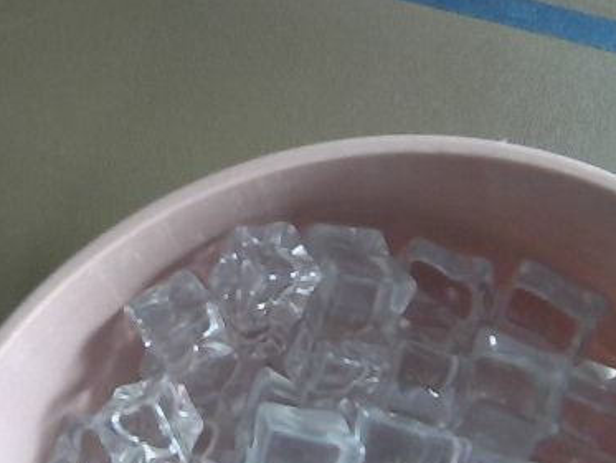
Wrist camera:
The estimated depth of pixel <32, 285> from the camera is 23.1 centimeters.
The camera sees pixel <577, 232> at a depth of 17.2 centimeters.
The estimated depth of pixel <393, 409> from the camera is 18.8 centimeters.
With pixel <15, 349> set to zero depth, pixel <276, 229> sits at 4.1 centimeters.
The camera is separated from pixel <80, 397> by 18.8 centimeters.
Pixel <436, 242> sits 19.6 centimeters from the camera.
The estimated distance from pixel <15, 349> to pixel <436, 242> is 10.5 centimeters.
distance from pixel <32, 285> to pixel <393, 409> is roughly 11.8 centimeters
